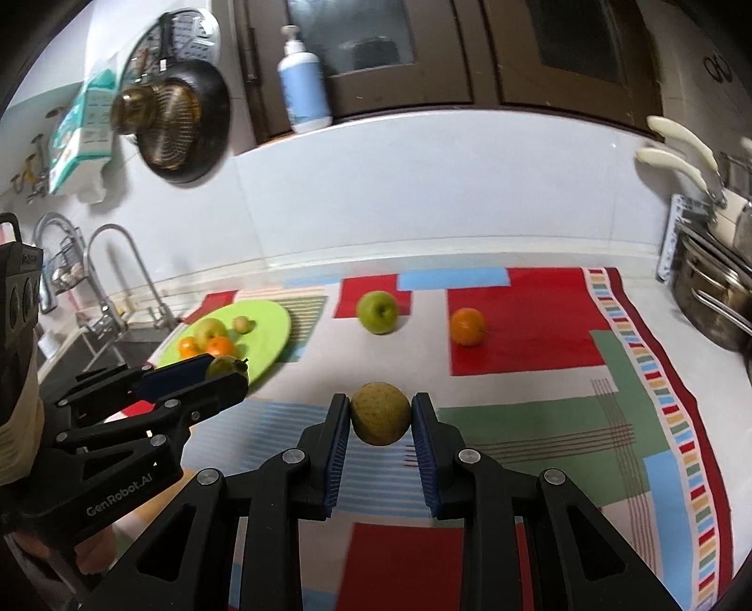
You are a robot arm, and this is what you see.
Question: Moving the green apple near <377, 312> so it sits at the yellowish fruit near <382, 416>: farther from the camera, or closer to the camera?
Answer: closer

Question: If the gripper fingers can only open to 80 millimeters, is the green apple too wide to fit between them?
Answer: no

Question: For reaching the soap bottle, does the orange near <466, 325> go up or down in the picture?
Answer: up

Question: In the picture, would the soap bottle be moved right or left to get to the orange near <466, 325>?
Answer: right

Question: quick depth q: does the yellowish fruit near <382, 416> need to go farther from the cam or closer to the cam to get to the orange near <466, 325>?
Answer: farther

